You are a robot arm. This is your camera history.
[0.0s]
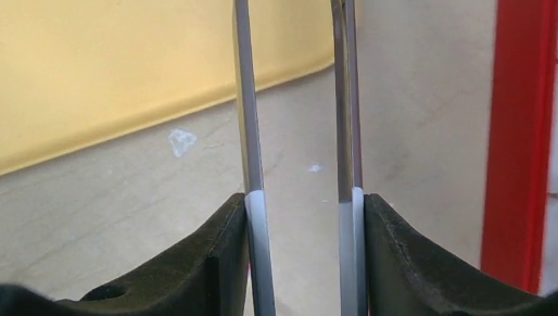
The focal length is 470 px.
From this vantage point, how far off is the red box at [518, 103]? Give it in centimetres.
26.1

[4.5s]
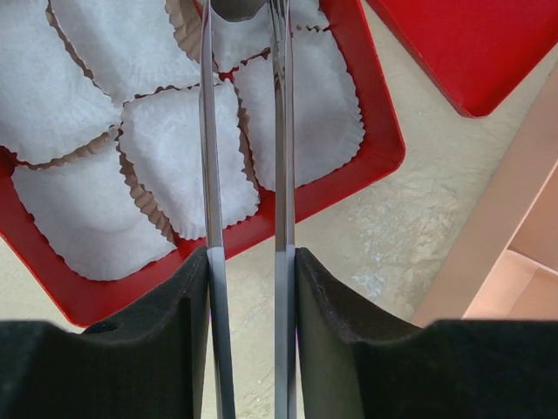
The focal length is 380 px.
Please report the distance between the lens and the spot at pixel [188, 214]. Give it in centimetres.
22.9

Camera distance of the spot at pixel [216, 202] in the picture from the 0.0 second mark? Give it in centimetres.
30.4

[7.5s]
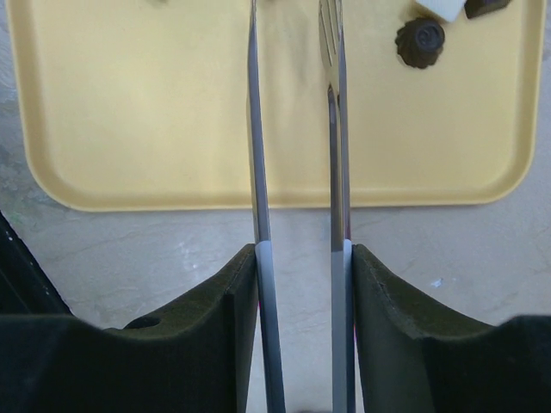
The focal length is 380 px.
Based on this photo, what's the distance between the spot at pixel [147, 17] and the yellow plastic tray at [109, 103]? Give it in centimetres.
5.5

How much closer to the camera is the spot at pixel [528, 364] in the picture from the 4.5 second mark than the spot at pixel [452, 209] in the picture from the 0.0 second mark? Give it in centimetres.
27.4

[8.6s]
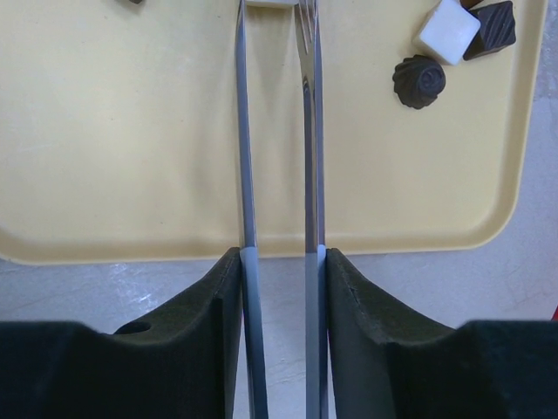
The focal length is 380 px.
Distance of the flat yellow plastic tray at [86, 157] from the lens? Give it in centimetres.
19.0

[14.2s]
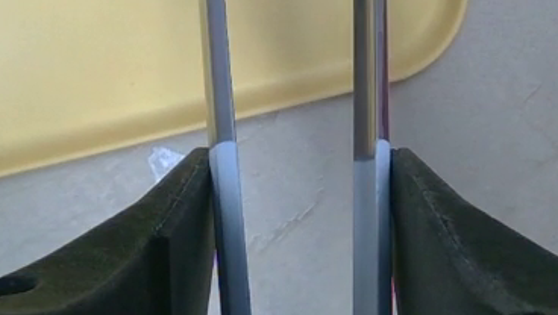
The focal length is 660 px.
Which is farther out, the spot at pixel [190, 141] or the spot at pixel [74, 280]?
spot at pixel [190, 141]

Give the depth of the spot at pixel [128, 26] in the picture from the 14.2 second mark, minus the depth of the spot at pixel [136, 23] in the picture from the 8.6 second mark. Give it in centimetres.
6.0

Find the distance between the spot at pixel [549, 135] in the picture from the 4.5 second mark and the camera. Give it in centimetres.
27.6

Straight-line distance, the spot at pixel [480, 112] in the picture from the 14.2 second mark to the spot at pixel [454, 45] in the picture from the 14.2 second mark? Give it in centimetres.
3.0

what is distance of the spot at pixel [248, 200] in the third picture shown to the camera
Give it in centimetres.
23.9

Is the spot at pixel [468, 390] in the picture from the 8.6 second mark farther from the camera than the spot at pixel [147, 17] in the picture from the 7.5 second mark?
No

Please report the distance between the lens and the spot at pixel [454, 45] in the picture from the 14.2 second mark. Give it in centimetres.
25.4

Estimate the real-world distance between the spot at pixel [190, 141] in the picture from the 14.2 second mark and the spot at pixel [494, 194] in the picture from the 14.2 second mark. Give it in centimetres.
12.7

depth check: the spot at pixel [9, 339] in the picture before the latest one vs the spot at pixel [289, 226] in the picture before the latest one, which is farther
spot at pixel [289, 226] in the picture before the latest one

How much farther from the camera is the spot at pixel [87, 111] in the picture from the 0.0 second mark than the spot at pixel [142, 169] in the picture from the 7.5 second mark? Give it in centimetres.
5.0

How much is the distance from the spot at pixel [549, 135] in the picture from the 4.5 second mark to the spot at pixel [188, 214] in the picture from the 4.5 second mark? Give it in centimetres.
25.6

